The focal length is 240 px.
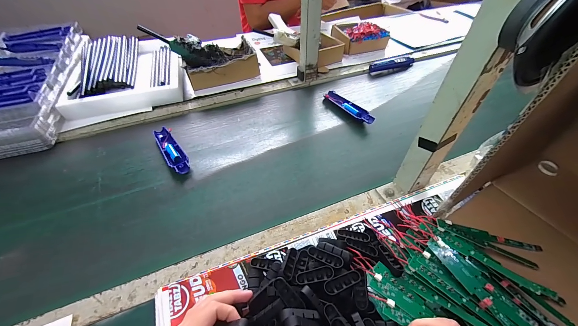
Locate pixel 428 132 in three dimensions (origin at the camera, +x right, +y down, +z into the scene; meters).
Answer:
(0.211, -0.046, 0.368)

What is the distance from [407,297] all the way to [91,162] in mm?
661

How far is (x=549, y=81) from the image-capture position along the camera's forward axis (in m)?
0.226

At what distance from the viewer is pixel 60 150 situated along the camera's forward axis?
0.579 metres

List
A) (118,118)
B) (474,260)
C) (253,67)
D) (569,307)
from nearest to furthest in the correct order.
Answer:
(474,260)
(569,307)
(118,118)
(253,67)

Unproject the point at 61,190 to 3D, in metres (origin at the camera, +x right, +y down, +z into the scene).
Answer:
(-0.460, 0.057, 0.493)

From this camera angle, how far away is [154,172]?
51.3 centimetres

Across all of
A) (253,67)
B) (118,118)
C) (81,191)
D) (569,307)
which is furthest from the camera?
(253,67)

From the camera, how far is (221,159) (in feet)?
1.761

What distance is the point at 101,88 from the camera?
2.165ft

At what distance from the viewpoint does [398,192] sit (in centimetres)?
46.3

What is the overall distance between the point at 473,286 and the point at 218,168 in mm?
461

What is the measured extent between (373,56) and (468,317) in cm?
84.4

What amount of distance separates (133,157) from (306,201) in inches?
15.72

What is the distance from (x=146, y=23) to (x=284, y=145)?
8.324 ft

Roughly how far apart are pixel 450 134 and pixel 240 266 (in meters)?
0.361

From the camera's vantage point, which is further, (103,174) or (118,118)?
(118,118)

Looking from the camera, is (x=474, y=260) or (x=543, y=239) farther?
(x=543, y=239)

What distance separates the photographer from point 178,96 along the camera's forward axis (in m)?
0.667

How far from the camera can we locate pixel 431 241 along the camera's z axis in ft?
1.135

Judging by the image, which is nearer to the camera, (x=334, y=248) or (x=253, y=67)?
(x=334, y=248)

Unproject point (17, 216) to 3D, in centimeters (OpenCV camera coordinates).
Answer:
(-50.4, 9.8, 45.0)

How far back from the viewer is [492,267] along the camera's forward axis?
0.321m
